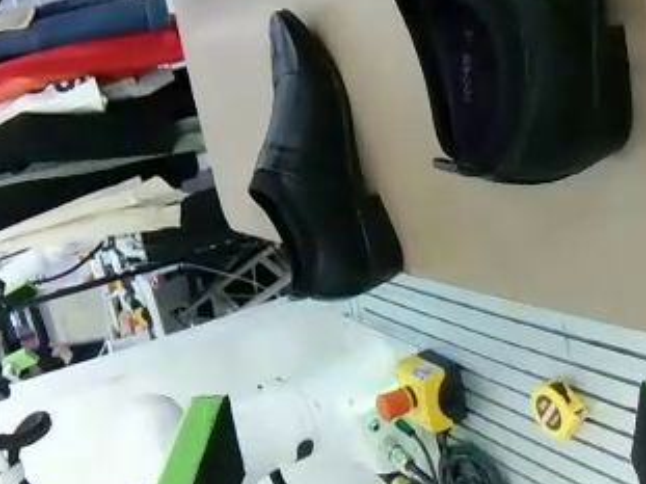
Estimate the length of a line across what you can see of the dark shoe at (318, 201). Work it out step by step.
True size: about 21.9 cm
Opposite edges: (272, 70), (352, 295)
Apparent size = sqrt((352 - 272)^2 + (295 - 70)^2) = 239 px
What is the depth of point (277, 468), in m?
0.96
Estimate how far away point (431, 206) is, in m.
0.60
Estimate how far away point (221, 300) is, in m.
3.68
